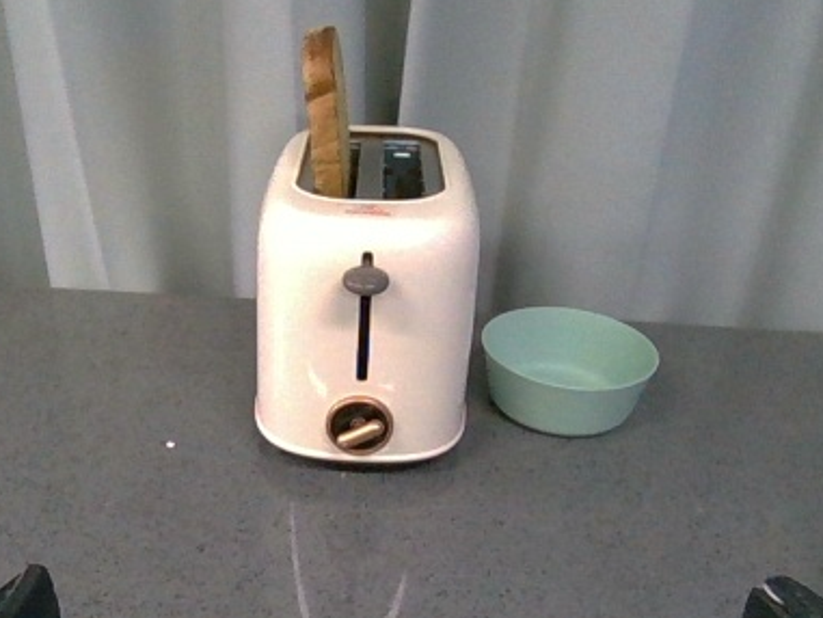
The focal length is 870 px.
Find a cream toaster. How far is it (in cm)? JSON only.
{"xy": [363, 277], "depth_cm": 44.5}
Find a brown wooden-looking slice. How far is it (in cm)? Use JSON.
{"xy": [325, 85], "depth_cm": 50.1}
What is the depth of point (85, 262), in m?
0.768
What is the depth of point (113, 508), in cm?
51.4
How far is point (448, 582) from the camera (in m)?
0.463
